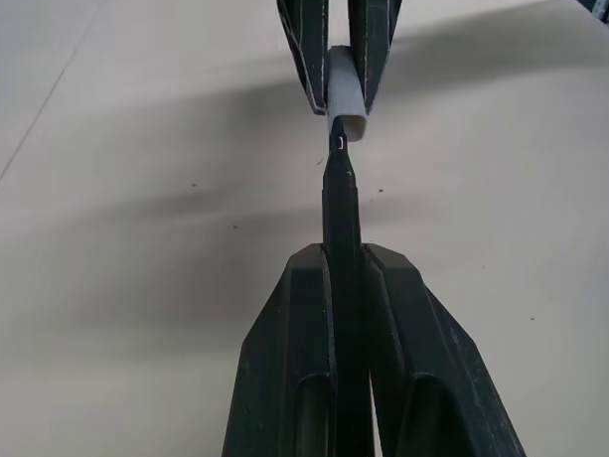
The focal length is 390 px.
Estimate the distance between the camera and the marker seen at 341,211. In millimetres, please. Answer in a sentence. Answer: That's 94 millimeters.
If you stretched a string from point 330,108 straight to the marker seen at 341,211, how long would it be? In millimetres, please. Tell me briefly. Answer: approx 33 millimeters
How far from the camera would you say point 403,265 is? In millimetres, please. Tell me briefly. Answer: Maybe 77 millimeters.
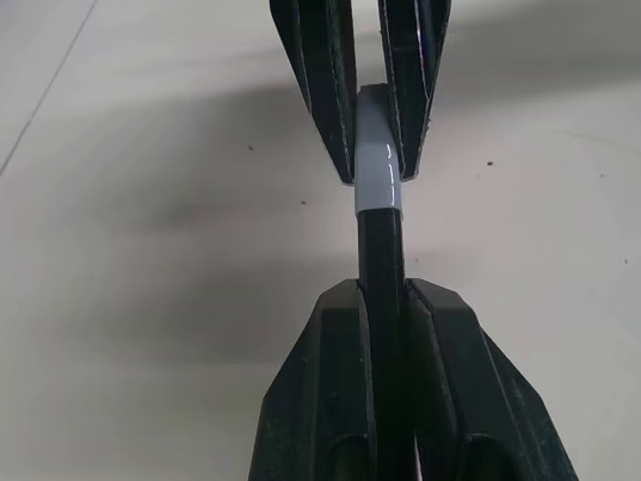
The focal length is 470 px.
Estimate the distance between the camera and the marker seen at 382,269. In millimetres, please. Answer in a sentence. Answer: That's 92 millimeters.
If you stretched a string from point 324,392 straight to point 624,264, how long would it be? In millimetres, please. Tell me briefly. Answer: approx 124 millimeters
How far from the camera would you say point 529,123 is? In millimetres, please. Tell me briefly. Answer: Maybe 184 millimeters.
